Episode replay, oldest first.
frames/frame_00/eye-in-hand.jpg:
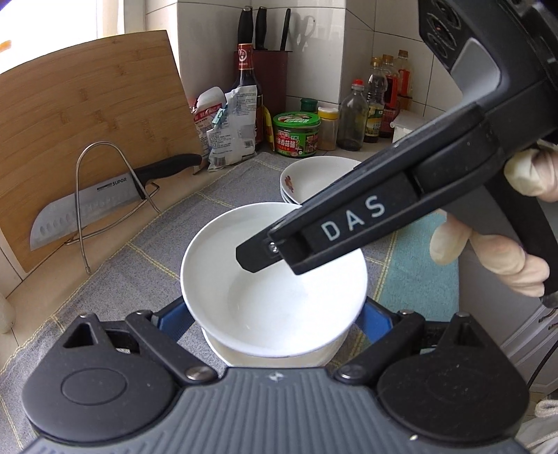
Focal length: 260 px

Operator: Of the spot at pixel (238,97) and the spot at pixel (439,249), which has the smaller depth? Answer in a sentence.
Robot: Between the spot at pixel (238,97) and the spot at pixel (439,249), the lens is nearest to the spot at pixel (439,249).
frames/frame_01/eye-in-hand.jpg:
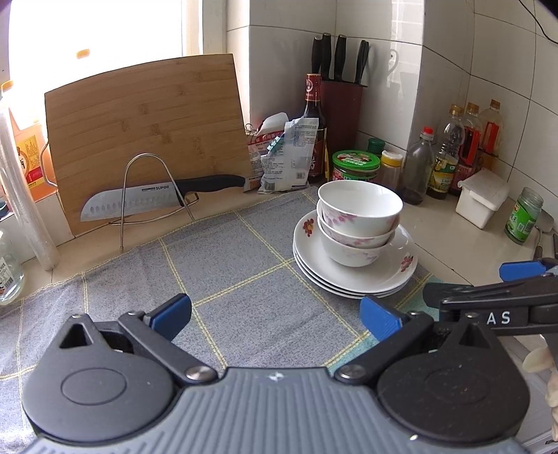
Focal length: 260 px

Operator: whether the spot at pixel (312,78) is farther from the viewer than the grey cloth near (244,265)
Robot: yes
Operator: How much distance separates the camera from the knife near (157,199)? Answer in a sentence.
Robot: The z-distance from the camera to the knife near (157,199) is 40.0 cm.
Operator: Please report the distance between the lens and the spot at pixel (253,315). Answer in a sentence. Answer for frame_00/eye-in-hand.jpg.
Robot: The camera sees the spot at pixel (253,315) at a depth of 16.4 cm.
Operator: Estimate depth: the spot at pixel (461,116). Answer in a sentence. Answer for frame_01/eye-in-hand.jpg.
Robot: The distance from the camera to the spot at pixel (461,116) is 43.9 cm.
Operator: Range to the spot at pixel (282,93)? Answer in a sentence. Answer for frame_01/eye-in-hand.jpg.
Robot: Looking through the camera, the spot at pixel (282,93) is about 54.4 cm away.
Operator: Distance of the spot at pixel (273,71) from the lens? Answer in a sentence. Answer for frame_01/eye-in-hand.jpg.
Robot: The z-distance from the camera to the spot at pixel (273,71) is 49.8 cm.
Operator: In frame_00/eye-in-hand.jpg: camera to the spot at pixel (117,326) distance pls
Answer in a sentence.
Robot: Seen from the camera, the spot at pixel (117,326) lies at a depth of 8.6 cm.
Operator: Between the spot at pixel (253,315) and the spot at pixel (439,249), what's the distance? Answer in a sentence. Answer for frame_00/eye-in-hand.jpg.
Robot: A straight line from the spot at pixel (253,315) to the spot at pixel (439,249) would be 11.8 cm long.
